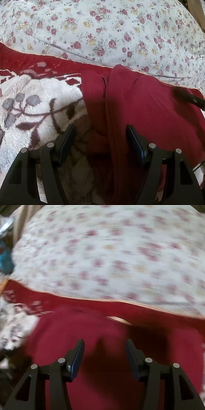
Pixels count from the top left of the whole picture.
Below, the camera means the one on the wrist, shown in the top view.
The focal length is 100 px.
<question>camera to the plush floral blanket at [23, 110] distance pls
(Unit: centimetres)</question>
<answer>approximately 11.3 cm</answer>
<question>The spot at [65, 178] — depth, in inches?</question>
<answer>approximately 3.0 in</answer>
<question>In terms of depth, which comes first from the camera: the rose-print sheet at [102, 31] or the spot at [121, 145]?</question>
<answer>the spot at [121, 145]</answer>
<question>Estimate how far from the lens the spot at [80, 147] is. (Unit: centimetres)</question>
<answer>approximately 10.7 cm</answer>
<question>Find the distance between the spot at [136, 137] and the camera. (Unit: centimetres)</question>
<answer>approximately 8.5 cm</answer>
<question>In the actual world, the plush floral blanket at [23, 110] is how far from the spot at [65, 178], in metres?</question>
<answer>approximately 0.114 m</answer>
